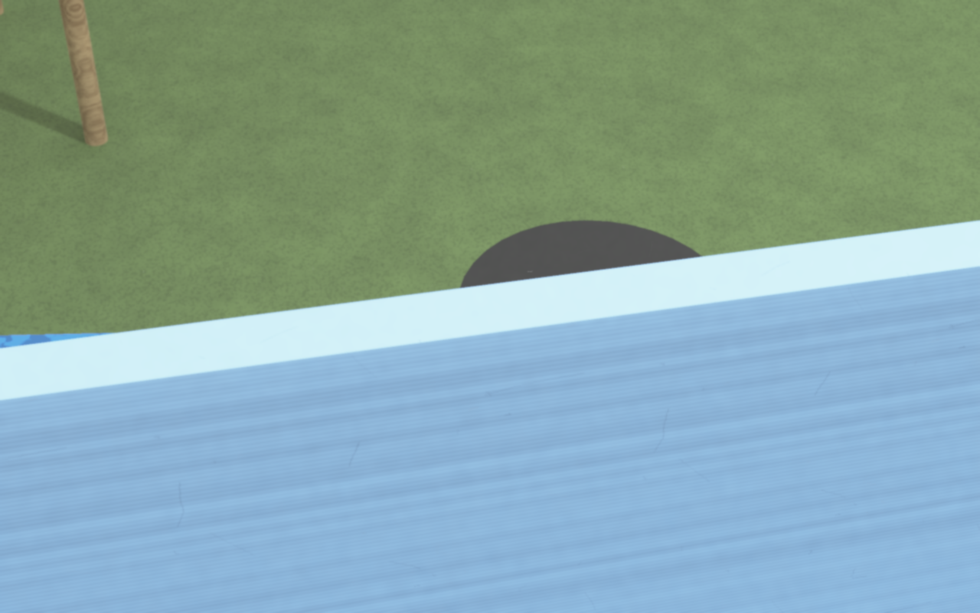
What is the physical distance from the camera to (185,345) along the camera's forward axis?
0.149m

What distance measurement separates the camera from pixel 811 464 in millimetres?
178

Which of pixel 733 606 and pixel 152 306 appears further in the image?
pixel 152 306

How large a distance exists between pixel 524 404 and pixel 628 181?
1.631 metres

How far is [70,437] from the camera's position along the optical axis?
0.483 feet

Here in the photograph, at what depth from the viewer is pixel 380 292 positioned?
1.602 metres

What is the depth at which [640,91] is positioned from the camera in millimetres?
1932

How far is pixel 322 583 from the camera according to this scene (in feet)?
0.562

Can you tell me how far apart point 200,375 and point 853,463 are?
83mm

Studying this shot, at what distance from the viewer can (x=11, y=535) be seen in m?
0.154

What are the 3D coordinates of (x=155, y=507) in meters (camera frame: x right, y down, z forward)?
(-0.036, 0.022, 0.157)

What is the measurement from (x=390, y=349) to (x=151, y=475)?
0.029 m

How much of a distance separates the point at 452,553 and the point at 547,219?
5.071 ft

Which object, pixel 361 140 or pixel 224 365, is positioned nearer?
pixel 224 365

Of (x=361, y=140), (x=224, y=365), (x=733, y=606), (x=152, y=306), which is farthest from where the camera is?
(x=361, y=140)

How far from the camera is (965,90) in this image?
1.956 meters

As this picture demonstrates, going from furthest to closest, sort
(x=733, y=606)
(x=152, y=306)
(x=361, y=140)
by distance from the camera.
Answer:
(x=361, y=140) > (x=152, y=306) > (x=733, y=606)

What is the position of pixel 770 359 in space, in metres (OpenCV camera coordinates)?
(0.032, 0.006, 0.164)

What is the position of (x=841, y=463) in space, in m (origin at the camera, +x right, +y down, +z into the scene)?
(0.044, 0.020, 0.179)

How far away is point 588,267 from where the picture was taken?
0.790 ft

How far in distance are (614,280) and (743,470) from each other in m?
0.034

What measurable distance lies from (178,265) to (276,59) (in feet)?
1.491

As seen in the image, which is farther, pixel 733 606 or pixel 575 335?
pixel 733 606
